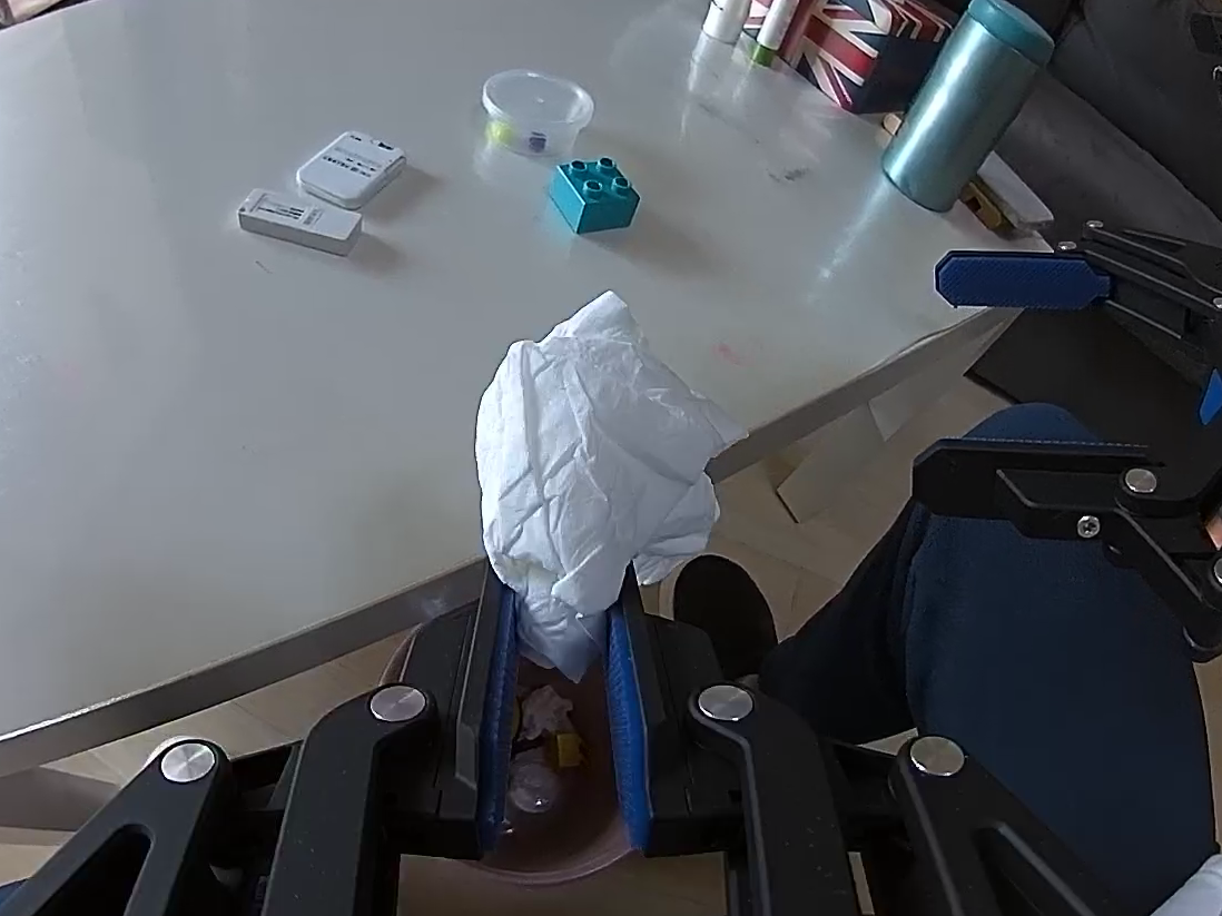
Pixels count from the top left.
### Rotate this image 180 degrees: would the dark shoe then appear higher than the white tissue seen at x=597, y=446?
yes

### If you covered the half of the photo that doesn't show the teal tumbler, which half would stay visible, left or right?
right

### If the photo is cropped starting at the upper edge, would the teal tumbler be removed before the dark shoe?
yes

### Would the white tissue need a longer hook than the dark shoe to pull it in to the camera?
no

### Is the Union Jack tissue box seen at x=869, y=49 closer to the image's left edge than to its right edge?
no

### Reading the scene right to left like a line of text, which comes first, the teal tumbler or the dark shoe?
the teal tumbler

